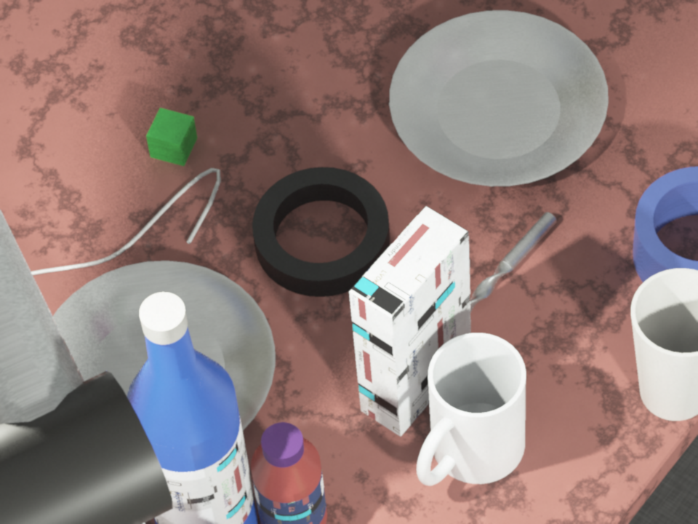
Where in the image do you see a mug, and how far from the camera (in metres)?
(475, 388), 1.959 metres

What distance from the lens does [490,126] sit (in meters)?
2.119

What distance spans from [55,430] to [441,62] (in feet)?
3.246

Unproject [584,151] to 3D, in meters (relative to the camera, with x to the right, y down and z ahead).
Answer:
(0.191, -0.089, 2.079)

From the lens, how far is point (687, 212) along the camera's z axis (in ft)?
6.764

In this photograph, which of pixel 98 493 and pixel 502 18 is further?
pixel 502 18

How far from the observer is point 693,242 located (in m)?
2.051

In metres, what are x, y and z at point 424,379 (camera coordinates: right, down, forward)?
(0.057, 0.089, 1.945)

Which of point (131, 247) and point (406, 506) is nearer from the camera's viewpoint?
point (406, 506)

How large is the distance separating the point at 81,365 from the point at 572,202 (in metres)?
0.417

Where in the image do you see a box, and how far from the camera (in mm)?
[409, 316], 1852 mm

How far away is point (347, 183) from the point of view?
6.794ft

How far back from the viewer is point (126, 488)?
3.995 ft

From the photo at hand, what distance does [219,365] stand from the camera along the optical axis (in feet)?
5.855

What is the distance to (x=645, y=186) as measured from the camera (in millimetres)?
2083

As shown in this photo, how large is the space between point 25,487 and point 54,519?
0.021 m

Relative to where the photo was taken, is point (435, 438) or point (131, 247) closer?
point (435, 438)

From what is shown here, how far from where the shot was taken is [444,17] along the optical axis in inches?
86.17

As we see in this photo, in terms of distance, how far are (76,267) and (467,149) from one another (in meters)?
0.334
